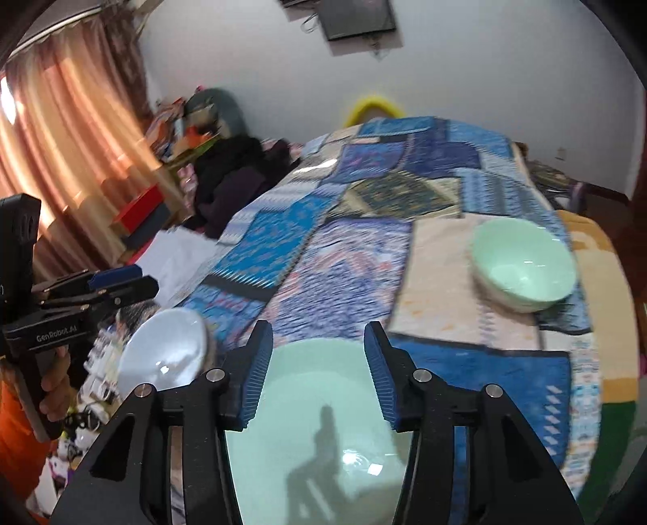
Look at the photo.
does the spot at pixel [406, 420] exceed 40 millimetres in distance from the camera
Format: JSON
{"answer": true}
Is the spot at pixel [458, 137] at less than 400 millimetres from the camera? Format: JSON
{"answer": false}
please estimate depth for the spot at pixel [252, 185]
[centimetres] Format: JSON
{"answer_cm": 72.6}
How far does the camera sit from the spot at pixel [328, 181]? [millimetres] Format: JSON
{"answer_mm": 556}
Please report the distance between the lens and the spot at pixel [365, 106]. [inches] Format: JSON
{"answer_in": 48.4}
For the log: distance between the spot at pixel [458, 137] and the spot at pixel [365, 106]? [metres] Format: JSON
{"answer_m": 0.918}
